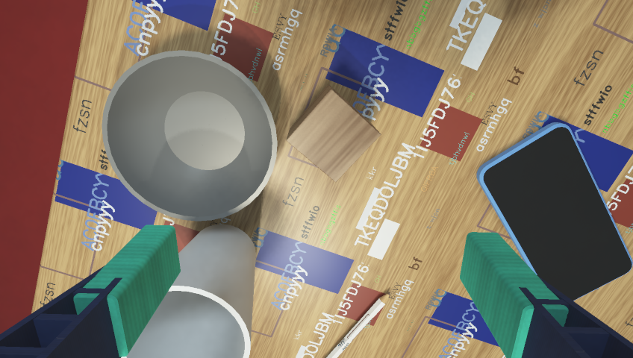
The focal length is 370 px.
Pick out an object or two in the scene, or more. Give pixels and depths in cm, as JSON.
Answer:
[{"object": "cup", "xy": [198, 316], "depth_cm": 25.4}, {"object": "pencil", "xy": [359, 326], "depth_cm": 30.1}, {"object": "phone", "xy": [555, 212], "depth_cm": 27.0}, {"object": "block", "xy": [332, 133], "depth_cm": 21.8}, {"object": "bowl", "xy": [189, 136], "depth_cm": 25.4}]

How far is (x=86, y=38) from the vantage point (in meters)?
0.237

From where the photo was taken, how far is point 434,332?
312 mm

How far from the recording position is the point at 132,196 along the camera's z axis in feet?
0.889

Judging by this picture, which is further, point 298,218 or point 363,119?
point 298,218

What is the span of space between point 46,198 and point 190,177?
3.425 feet

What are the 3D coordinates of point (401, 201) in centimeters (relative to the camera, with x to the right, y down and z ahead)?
(6.3, 1.7, 27.5)

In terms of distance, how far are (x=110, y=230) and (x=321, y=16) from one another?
217mm

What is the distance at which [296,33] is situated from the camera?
0.238 meters

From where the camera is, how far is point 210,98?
0.246m

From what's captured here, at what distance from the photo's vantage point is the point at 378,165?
266mm

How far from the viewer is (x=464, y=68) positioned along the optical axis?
24.6cm

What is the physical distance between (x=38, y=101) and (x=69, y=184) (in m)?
0.911

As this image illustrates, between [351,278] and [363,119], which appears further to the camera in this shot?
[351,278]

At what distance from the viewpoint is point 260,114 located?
0.766 feet

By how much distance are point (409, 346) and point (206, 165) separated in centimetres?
22.6

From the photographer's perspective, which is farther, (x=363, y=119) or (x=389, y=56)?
(x=389, y=56)

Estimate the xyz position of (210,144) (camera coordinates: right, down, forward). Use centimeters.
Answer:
(-7.3, -2.4, 25.5)
